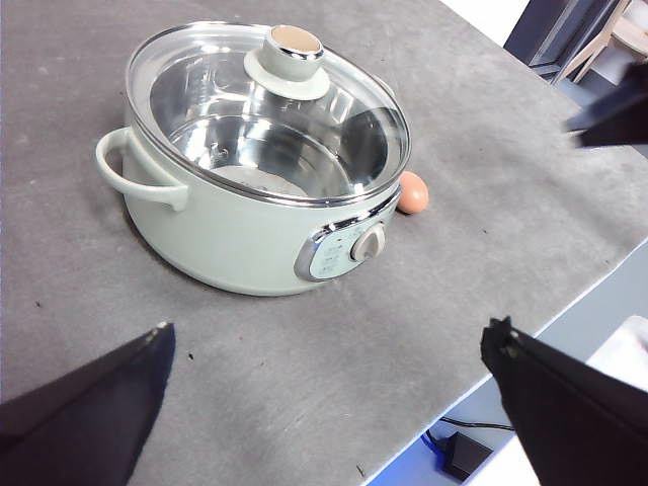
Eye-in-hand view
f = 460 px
Query: Looking at the gripper, is the pot located at [243, 213] off to its left or its right?
(A) left
(B) right
Result: (A)
Query: Would the pot located at [243, 213] remain out ahead of the end effector after it moves 0.4 m forward?
(A) Yes
(B) No
Result: (B)
